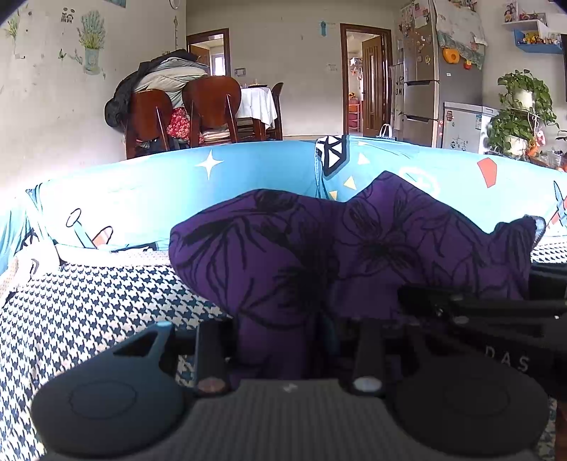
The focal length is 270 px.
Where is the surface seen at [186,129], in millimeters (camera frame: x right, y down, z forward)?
(-637, -711, 1437)

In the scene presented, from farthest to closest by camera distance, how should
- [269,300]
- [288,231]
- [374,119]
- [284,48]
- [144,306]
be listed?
[374,119], [284,48], [144,306], [288,231], [269,300]

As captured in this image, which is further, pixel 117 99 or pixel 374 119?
pixel 374 119

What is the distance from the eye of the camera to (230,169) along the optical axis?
1.383ft

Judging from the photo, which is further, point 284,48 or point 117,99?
point 284,48

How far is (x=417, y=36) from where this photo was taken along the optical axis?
163.6cm

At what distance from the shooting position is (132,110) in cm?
121.5

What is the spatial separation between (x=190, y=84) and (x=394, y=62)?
3.538 meters

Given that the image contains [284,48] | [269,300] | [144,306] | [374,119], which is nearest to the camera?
[269,300]

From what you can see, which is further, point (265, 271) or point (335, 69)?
point (335, 69)

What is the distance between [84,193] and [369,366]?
60.2cm

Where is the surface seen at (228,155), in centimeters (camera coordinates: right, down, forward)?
(-10.4, -15.2, 42.2)

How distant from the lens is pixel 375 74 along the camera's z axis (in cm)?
364.8

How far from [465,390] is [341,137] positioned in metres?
0.450

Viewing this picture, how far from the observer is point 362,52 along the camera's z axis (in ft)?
12.101

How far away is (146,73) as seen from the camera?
1.105 metres

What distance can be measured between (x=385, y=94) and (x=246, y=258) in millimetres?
4464

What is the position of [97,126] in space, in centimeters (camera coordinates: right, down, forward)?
(-114.3, -70.7, 114.9)

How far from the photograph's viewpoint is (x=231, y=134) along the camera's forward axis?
149.2 cm

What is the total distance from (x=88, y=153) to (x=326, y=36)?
3729 mm

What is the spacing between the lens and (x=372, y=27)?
2965 mm

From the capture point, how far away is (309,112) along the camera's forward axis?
3.690m

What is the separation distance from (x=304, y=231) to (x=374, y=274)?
58 millimetres
